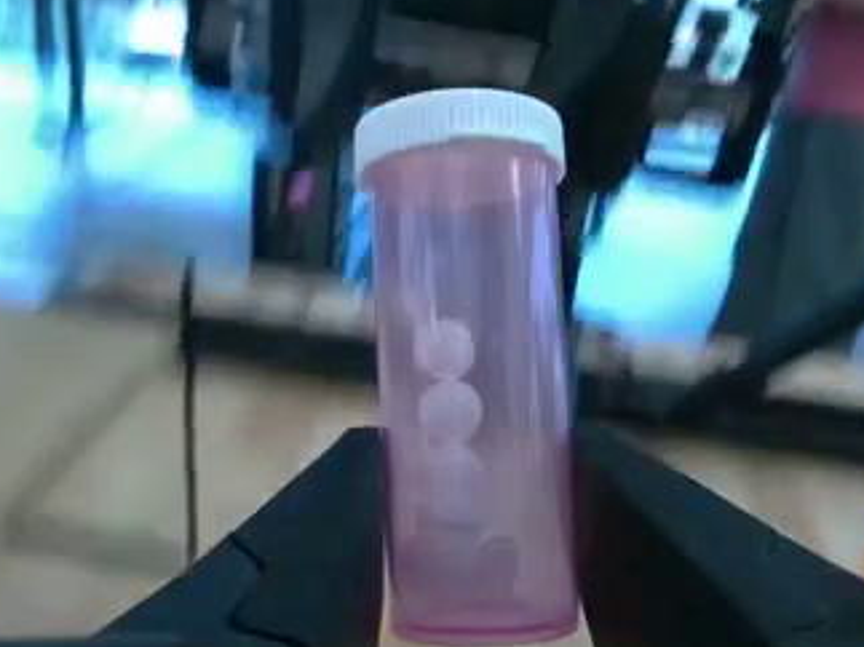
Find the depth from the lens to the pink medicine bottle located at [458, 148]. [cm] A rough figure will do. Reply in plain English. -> The pink medicine bottle located at [458, 148] is at a depth of 10 cm.
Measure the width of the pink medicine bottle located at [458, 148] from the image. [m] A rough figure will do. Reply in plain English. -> The width across the pink medicine bottle located at [458, 148] works out to 0.02 m.
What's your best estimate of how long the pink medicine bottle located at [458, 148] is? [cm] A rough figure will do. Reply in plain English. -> The real-world length of the pink medicine bottle located at [458, 148] comes to approximately 6 cm.
